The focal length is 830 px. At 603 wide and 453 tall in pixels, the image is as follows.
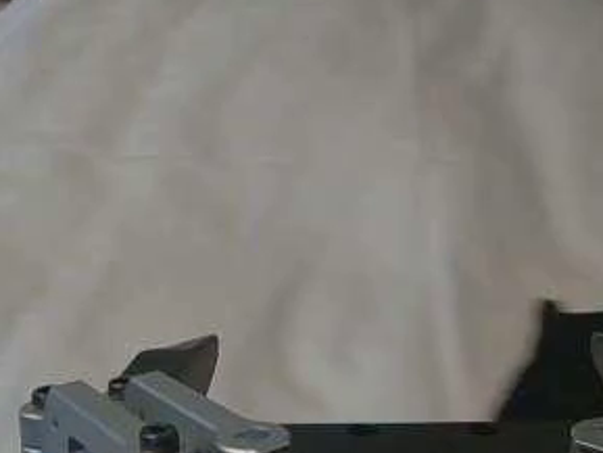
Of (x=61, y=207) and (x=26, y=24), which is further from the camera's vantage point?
(x=26, y=24)

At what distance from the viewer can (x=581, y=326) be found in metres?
0.433

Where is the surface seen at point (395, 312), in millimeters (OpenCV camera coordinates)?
(50, 44, 433)

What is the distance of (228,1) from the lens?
2.688ft

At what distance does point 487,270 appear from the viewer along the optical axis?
46.6 cm

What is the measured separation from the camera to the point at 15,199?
1.651ft

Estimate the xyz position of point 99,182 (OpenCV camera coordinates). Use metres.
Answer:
(-0.126, -0.028, 0.527)

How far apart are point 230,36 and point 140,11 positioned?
0.111 metres

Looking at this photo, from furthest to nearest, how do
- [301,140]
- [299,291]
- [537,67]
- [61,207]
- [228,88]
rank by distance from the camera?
1. [537,67]
2. [228,88]
3. [301,140]
4. [61,207]
5. [299,291]

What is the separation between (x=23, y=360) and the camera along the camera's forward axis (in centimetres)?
38.8

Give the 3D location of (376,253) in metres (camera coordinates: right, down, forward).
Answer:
(0.044, 0.015, 0.474)

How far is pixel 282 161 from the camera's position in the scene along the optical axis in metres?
0.558

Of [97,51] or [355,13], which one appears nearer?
[97,51]

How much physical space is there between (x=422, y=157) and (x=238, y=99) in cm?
15.8

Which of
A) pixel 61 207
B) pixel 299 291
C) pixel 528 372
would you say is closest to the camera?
pixel 528 372

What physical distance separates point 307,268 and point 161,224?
0.093 meters

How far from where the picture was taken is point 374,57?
0.702 metres

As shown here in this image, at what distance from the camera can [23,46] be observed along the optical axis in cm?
72.3

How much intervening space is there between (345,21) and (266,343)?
1.463ft

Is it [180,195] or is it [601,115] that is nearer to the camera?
[180,195]

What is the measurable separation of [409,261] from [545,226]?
0.107 metres

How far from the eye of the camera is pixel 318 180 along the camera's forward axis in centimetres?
53.8

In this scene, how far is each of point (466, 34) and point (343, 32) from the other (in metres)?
0.129
